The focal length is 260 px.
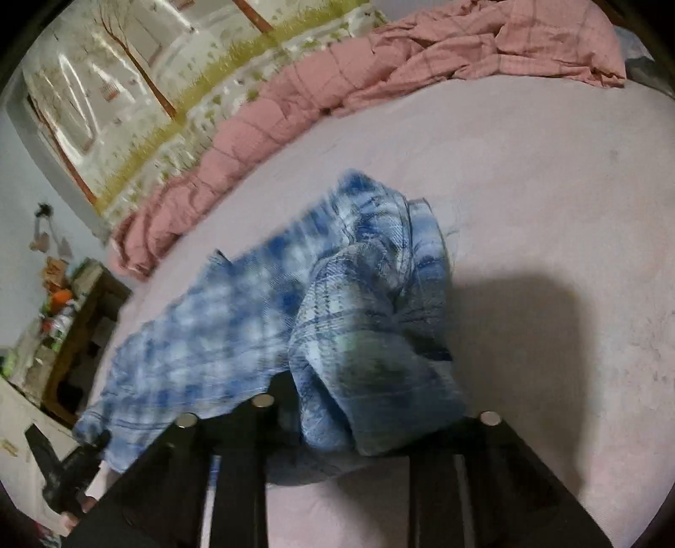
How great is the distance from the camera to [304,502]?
0.298 ft

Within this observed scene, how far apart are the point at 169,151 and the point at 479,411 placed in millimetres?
1265

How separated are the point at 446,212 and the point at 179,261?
0.612 meters

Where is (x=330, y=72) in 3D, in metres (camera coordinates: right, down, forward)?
(-0.016, -0.541, 0.497)

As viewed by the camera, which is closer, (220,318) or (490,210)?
(490,210)

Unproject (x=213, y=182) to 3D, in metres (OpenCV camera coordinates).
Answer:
(-0.373, -0.310, 0.678)

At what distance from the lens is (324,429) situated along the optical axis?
69 millimetres

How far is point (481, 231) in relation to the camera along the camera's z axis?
133 mm

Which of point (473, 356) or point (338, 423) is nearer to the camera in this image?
point (338, 423)

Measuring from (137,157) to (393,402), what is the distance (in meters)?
1.292

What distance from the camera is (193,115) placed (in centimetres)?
72.6

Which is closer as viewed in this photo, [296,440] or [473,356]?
[296,440]

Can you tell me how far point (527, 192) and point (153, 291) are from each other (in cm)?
76.1

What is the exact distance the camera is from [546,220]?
0.110 metres

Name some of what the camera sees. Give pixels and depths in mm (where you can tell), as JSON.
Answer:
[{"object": "tree-print curtain", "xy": [127, 84]}, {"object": "cluttered wooden desk", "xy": [76, 321]}, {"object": "garment", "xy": [211, 329], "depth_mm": 186}]

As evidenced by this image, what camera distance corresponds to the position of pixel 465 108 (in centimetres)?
24.1

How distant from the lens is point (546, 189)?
0.389 ft

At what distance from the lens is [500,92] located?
225mm
